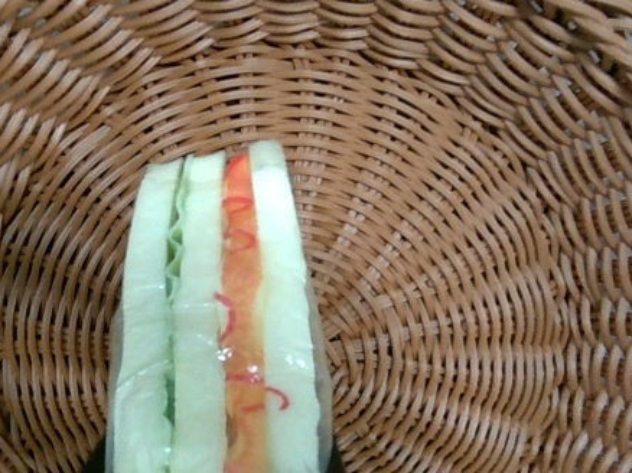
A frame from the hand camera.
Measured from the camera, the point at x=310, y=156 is 20 cm away.
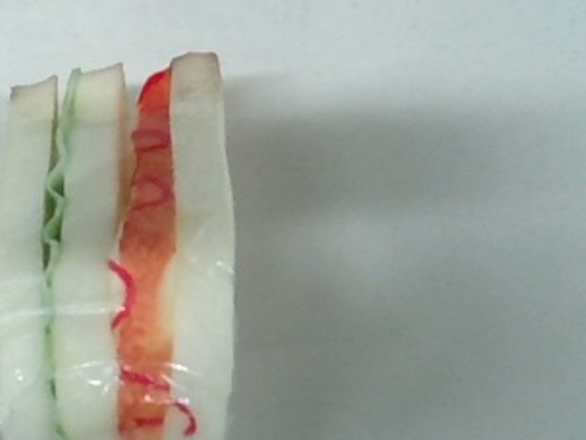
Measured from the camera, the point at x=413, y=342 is 25 cm away.
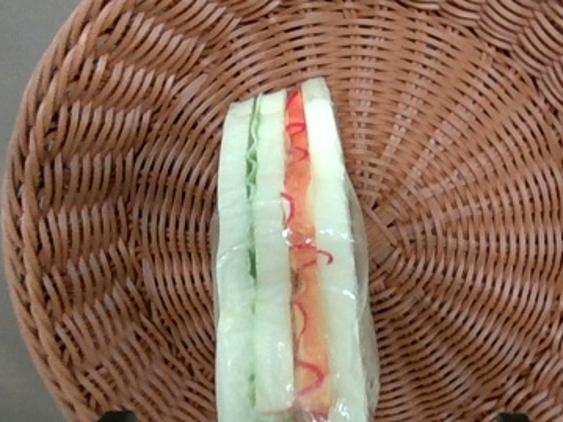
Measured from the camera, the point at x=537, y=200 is 27 cm away.
